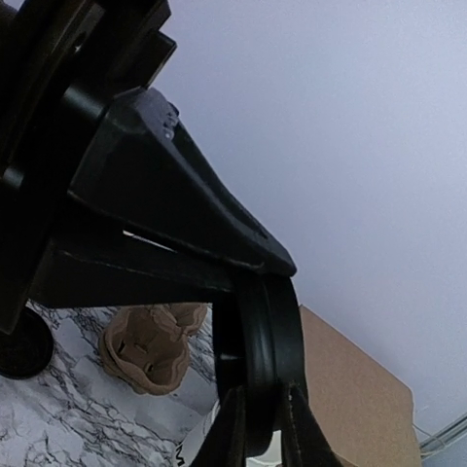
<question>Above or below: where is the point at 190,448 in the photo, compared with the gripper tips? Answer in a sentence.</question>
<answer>The point at 190,448 appears below the gripper tips in the photo.</answer>
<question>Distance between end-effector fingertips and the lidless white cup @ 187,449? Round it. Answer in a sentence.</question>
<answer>The lidless white cup @ 187,449 sits 28 centimeters from the gripper's fingertips.</answer>
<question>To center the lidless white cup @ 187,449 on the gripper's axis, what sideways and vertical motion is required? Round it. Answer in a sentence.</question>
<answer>The in-plane displacement from the gripper axis to the lidless white cup @ 187,449 amounts to 8 centimeters to the left and 25 centimeters down.</answer>
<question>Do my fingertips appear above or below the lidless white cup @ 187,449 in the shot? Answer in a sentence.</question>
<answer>The fingertips appear above the lidless white cup @ 187,449 in the shot.</answer>
